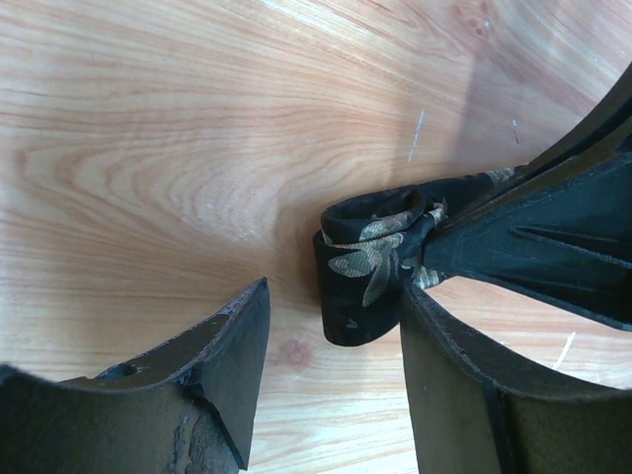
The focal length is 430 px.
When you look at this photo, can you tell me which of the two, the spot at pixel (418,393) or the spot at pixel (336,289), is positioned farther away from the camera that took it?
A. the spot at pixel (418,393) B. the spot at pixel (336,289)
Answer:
B.
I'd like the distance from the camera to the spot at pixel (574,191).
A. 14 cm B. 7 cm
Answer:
A.
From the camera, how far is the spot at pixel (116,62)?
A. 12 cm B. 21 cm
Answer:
A.
